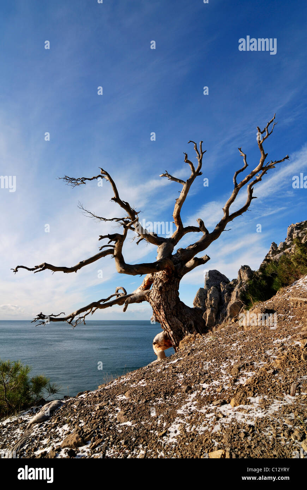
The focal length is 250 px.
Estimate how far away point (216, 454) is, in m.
3.05
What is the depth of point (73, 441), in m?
4.10
